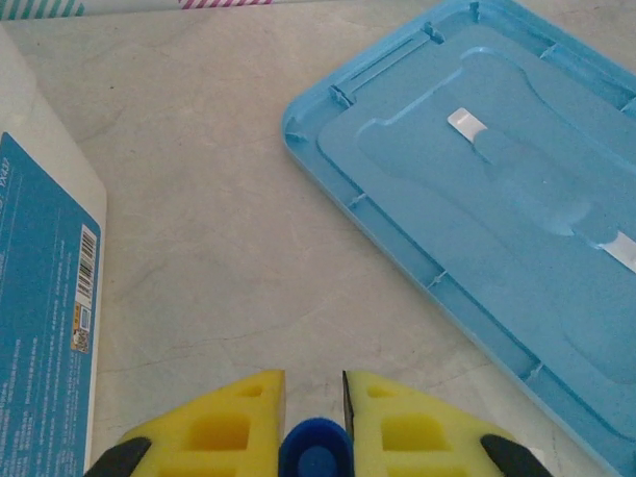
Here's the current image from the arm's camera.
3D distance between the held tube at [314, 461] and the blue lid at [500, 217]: 24.4 cm
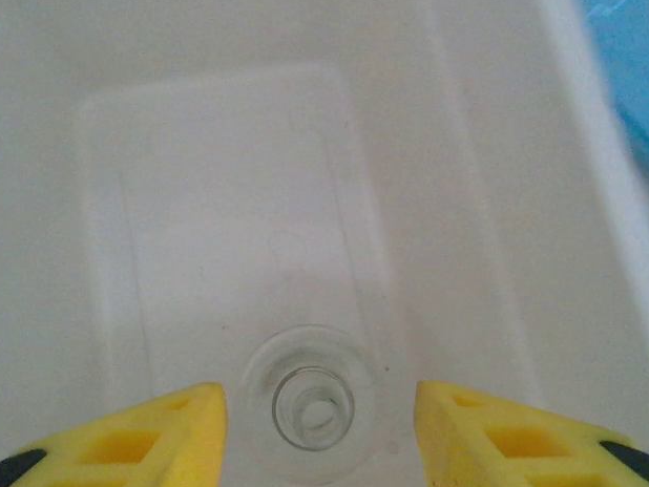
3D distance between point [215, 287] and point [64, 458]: 20.2 cm
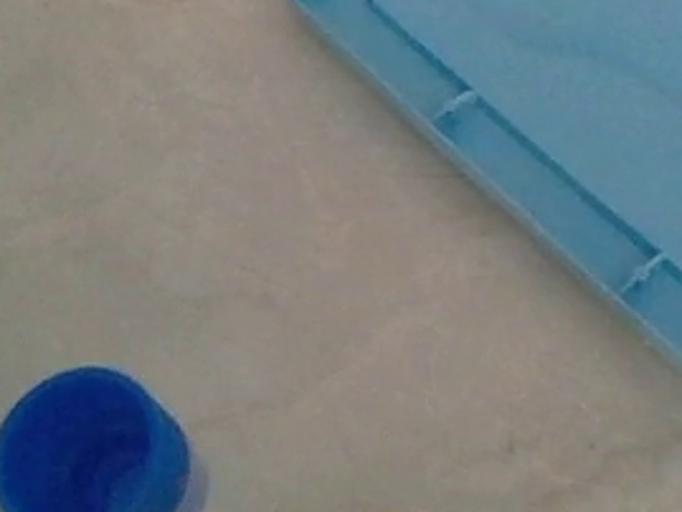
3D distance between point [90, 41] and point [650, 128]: 17.9 cm
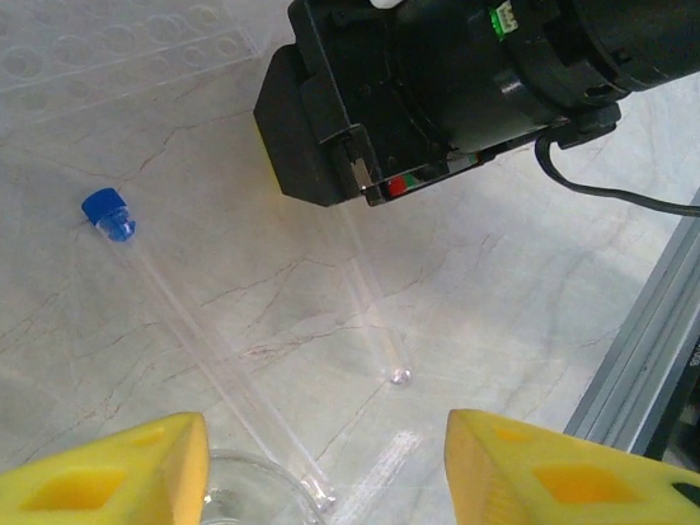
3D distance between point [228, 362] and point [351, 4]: 14.6 cm
